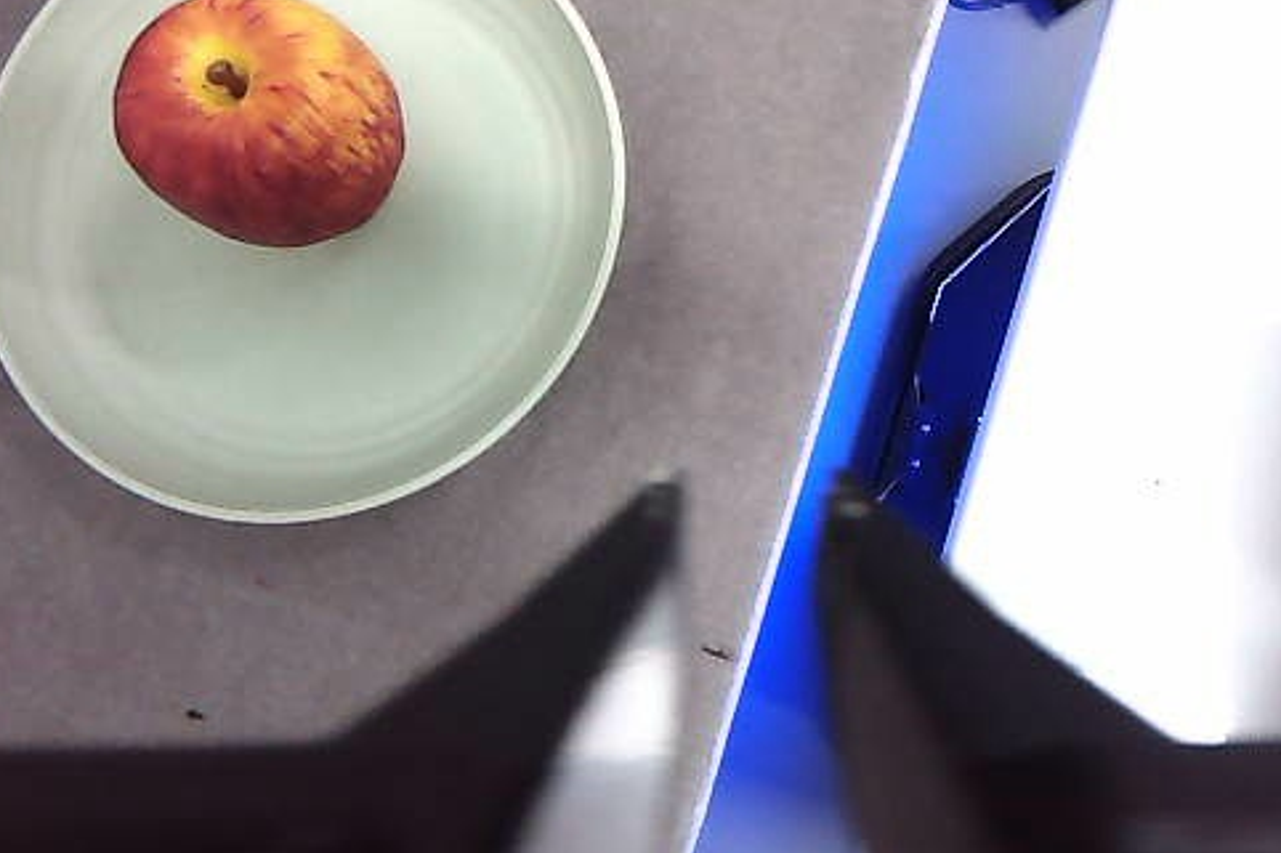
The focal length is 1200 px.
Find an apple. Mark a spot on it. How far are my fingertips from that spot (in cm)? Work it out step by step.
Where the fingertips would meet: pixel (752, 511), depth ≈ 13.3 cm
Apple: pixel (259, 118), depth ≈ 30.6 cm
Ahead = object depth - fingertip depth = 30.6 - 13.3 = 17.3 cm
Right of the fingertips ≈ -12.5 cm
Down from the fingertips ≈ -6.5 cm
Straight-line distance = √(ahead² + right² + down²) = √(17.3² + (-12.5)² + (-6.5)²) = 22.3 cm
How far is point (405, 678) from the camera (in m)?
0.37
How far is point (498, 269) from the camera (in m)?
0.38
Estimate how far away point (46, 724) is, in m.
0.37
